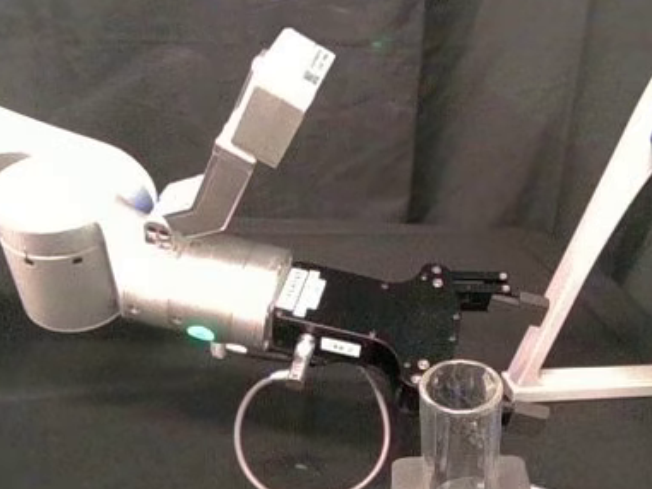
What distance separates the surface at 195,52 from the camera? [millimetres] roughly 759 millimetres
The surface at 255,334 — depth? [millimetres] roughly 357 millimetres
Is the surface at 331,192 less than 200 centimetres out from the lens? yes
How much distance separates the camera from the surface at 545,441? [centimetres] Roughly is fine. roughly 46 centimetres
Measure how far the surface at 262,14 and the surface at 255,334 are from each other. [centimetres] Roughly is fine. roughly 48 centimetres
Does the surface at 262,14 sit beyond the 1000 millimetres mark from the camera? no
